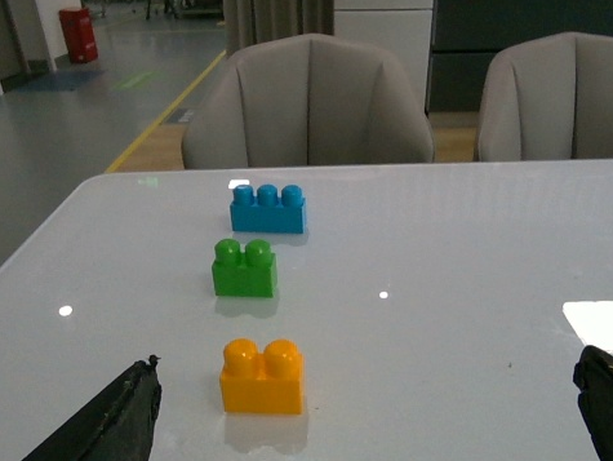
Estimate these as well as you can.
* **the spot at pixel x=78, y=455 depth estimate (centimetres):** 7
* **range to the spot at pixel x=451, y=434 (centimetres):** 39
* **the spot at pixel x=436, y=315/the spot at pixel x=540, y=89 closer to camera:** spot at pixel x=436, y=315
